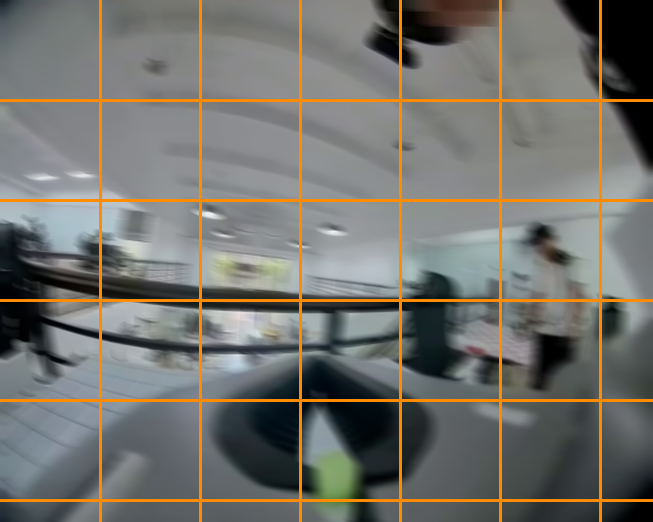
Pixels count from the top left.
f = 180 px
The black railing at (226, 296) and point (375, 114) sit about 326 centimeters from each other.
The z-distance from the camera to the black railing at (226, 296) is 55 centimeters.
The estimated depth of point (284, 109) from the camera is 234 centimeters.
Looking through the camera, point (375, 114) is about 236 centimeters away.
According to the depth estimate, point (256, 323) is 547 centimeters from the camera.
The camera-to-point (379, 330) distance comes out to 270 centimeters.
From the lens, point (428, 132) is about 238 centimeters away.
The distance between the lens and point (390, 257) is 470 centimeters.
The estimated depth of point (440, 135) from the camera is 232 centimeters.
